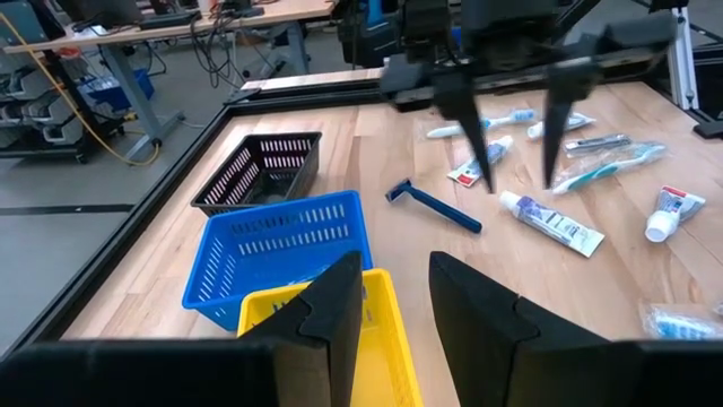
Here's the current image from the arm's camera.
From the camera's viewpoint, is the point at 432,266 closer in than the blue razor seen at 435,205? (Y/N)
Y.
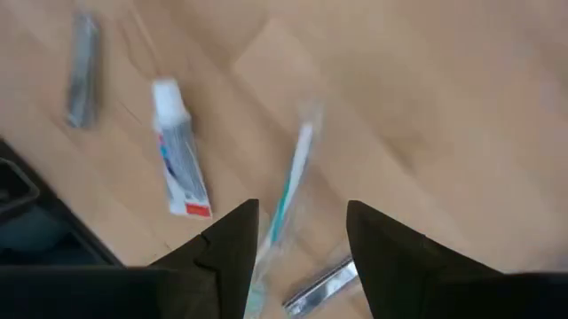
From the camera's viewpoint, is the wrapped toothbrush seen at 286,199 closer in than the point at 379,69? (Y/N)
N.
